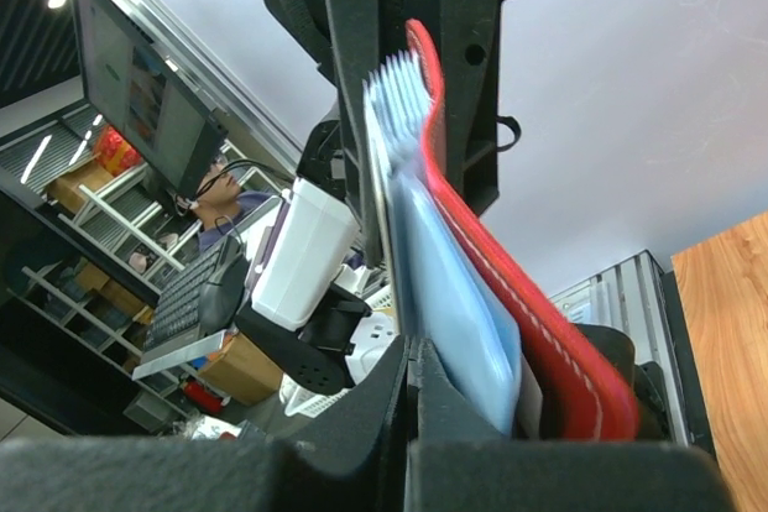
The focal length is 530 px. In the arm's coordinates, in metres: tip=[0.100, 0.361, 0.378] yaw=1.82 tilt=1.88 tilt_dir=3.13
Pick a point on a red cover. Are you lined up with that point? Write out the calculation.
Red cover: pixel (584, 385)
Where the gripper would land if lowered vertically: below the image
Gap right in the image ~ 0.039 m
Gap up in the image ~ -0.038 m, ignoring height (the point only appears above the landing spot because of the viewpoint)
Image right, in the arm's axes = (cos(yaw), sin(yaw)) = (cos(1.82), sin(1.82)) = (-0.247, 0.969)
Image up, in the arm's axes = (-sin(yaw), cos(yaw)) = (-0.969, -0.247)
Move = gap right * image right + gap up * image up = 0.039 * (-0.247, 0.969) + (-0.038) * (-0.969, -0.247) = (0.027, 0.047) m
Goal = tip + move = (0.100, 0.361) + (0.027, 0.047) = (0.127, 0.408) m
Length of the move = sqrt(0.027**2 + 0.047**2) = 0.054 m
Lined up (within 0.02 m)? 0.054 >= 0.02, so no
